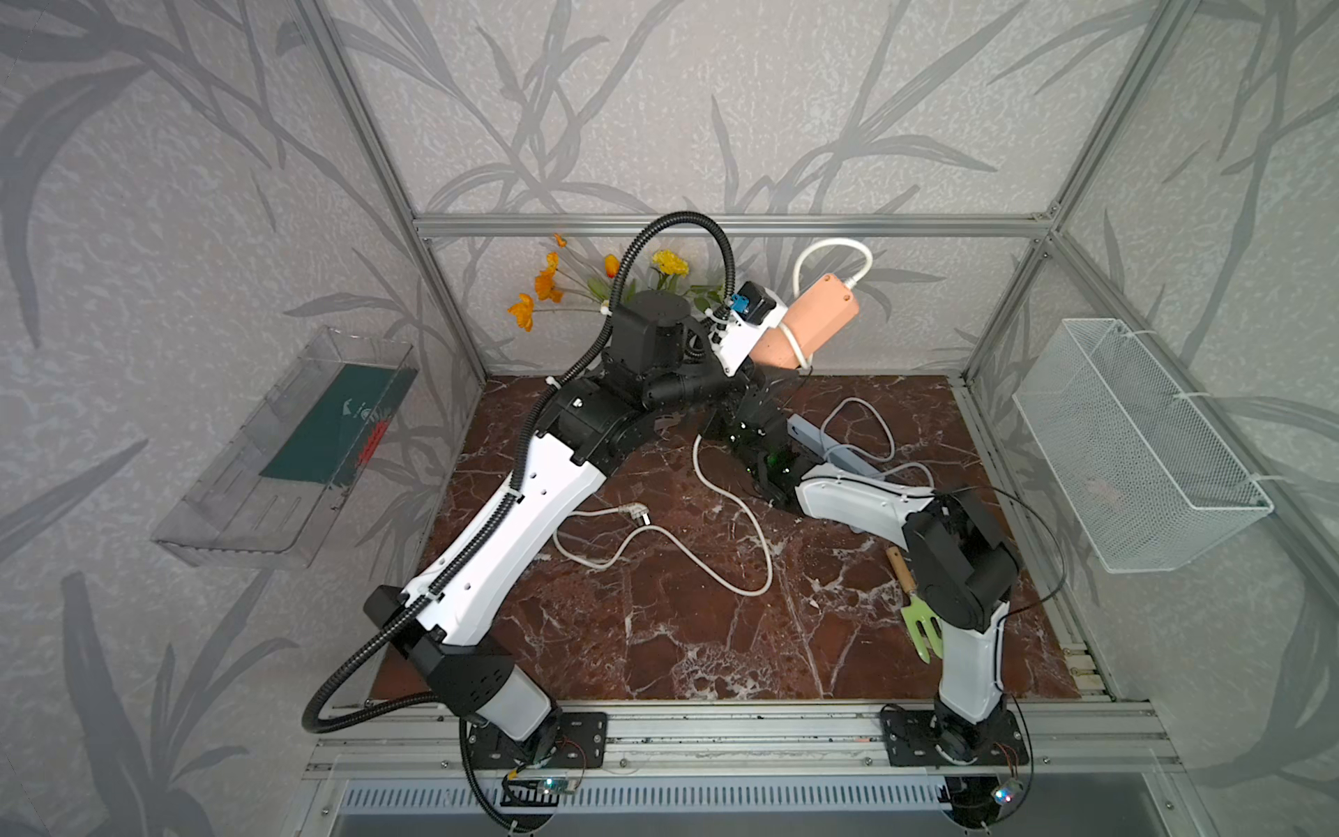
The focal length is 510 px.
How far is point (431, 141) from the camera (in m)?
0.860
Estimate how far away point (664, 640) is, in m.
0.847
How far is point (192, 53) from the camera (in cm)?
57.1
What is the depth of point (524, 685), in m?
0.576
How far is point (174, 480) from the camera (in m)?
0.553
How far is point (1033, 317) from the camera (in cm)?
105.6
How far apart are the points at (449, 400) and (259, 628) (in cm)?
56.9
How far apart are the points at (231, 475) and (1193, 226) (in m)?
1.296
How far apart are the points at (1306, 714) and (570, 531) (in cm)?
101.8
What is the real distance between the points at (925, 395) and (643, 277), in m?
0.696
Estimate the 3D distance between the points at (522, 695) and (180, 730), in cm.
36.6
